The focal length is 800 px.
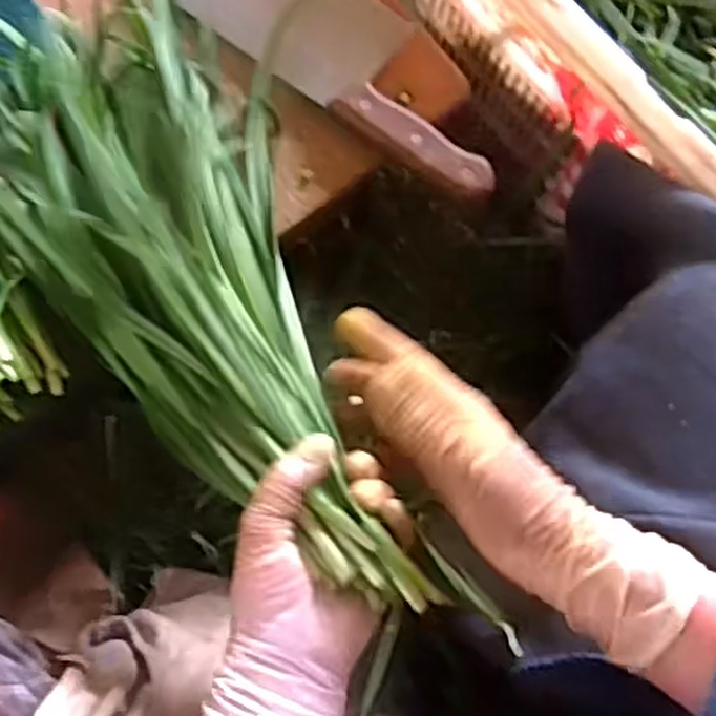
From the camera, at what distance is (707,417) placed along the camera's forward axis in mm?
439

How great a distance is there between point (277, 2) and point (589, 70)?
0.724 ft

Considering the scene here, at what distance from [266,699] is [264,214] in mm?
284

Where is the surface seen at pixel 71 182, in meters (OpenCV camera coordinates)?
(-0.186, -0.116, 0.510)

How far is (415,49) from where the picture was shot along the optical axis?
55.6 cm

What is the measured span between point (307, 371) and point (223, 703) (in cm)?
17.1

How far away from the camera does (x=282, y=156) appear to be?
0.547 metres

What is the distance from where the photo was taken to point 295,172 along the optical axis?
1.778 feet

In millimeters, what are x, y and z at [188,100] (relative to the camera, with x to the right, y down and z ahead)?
(-112, -171, 515)

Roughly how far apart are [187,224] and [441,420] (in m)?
0.189

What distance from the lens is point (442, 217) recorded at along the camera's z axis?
85.3 centimetres

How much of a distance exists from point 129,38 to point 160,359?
10.20 inches

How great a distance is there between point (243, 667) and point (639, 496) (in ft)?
0.745

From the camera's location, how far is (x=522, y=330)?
0.842m

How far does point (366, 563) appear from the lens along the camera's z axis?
14.85 inches

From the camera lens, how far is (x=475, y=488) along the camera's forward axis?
345mm

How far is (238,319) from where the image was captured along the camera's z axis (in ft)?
1.378

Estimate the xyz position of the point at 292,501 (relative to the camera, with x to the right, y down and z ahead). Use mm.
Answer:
(-31, 66, 378)
